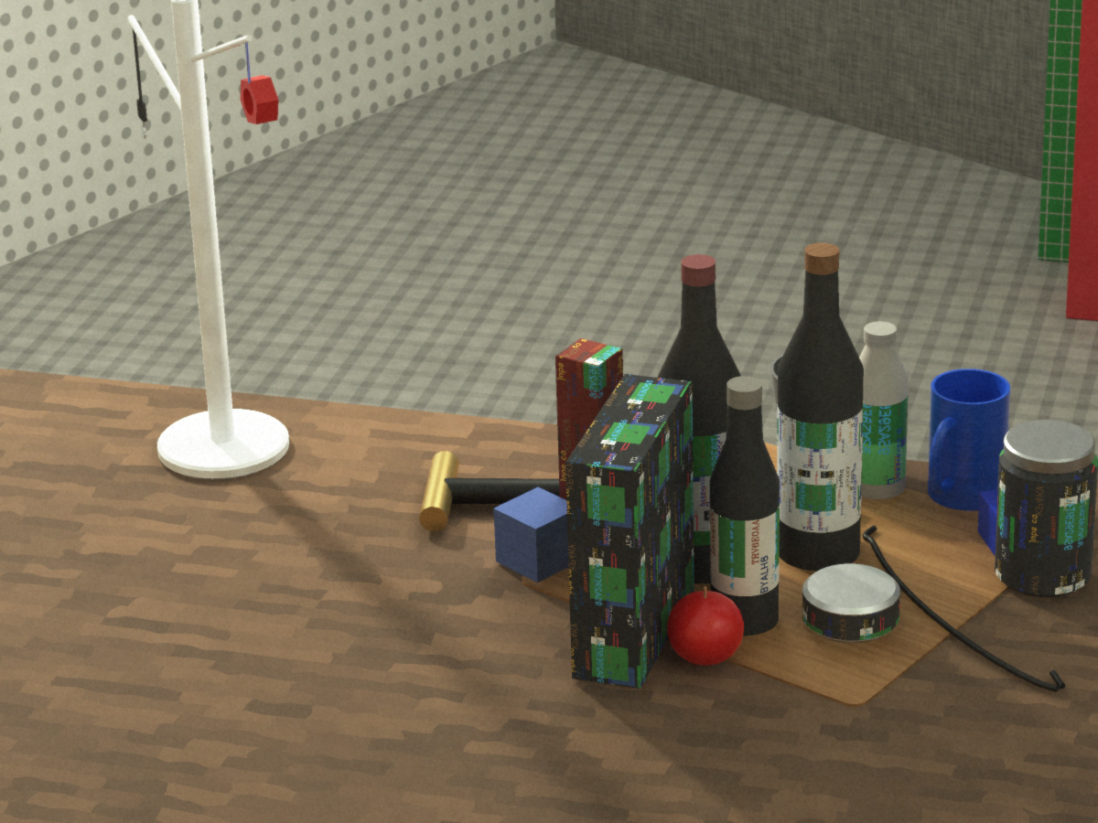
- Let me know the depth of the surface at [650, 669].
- Approximately 2.64m.
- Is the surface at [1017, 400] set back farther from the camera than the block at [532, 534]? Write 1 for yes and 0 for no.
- 1
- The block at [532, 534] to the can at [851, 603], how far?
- Just about 0.30m.
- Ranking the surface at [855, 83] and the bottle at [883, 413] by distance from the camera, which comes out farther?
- The surface at [855, 83] is deeper.
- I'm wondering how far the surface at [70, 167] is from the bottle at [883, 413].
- I'd say 3.14m.
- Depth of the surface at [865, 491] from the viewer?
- 2.90m or so.
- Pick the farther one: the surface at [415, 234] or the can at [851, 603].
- The surface at [415, 234], it's more distant.
